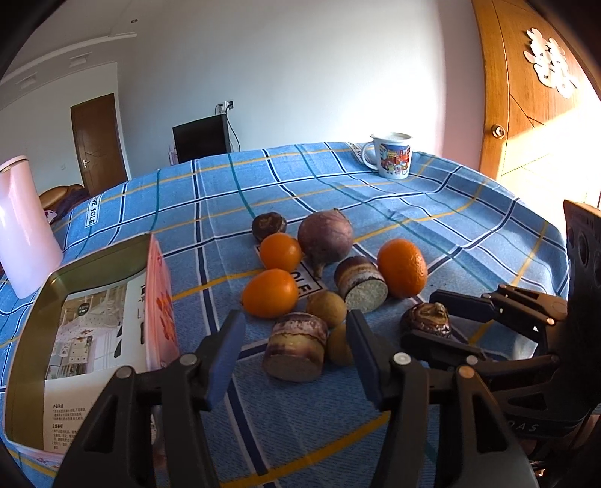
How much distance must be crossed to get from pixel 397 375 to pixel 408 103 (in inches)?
50.47

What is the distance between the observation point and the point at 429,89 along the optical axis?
766 mm

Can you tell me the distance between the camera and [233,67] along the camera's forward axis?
49.19 inches

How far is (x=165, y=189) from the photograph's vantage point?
14.74 inches

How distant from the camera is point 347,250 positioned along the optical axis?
0.195 m

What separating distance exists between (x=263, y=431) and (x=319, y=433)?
2.9 centimetres

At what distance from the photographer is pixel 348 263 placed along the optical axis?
16.5cm

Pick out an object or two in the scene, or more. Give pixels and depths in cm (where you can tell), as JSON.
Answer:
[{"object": "wooden door", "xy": [526, 94]}, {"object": "open pink tin box", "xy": [90, 319]}, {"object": "printed mug", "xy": [393, 155], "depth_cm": 42.2}, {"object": "purple round fruit", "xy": [325, 235], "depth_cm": 18.7}]

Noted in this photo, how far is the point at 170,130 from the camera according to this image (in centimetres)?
202.2

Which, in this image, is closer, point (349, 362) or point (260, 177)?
point (349, 362)

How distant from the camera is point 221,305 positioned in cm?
17.2

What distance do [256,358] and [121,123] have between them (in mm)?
4709

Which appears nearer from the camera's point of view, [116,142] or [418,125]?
[418,125]

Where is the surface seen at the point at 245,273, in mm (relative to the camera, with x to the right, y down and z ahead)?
(-44, 15, 204)

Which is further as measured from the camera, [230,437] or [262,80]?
[262,80]

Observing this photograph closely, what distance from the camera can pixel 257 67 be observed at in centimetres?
117.2

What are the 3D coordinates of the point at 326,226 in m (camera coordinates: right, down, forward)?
(0.027, -0.025, 0.187)

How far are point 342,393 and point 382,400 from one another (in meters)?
0.058
